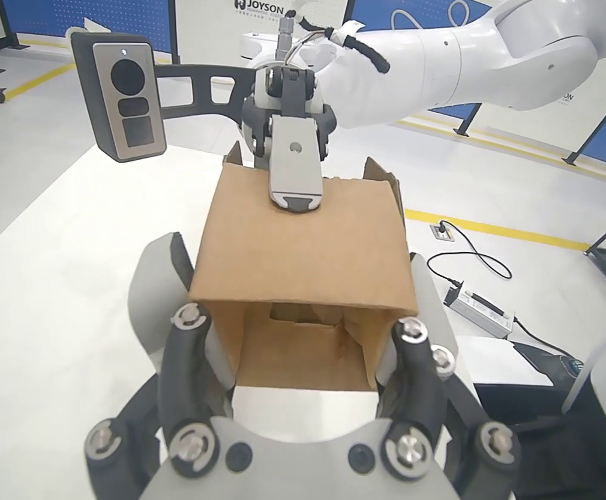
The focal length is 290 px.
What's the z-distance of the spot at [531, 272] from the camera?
Roughly 62.3 in from the viewpoint.

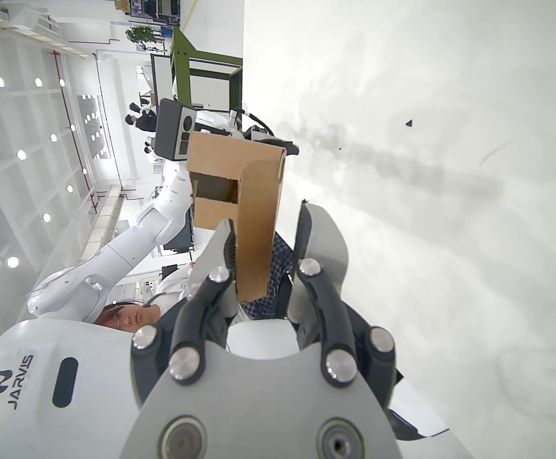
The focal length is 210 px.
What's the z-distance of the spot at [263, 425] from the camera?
Roughly 1.7 in from the viewpoint.

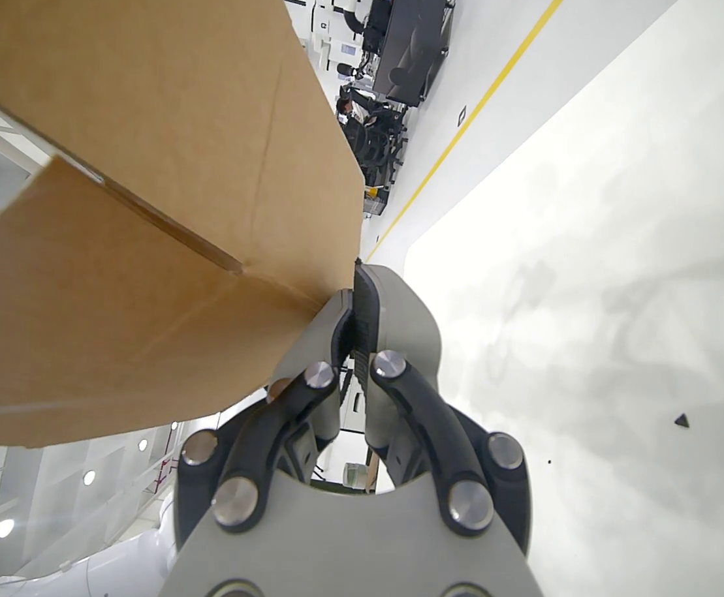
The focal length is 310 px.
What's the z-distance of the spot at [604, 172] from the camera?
Roughly 9.0 in from the viewpoint.

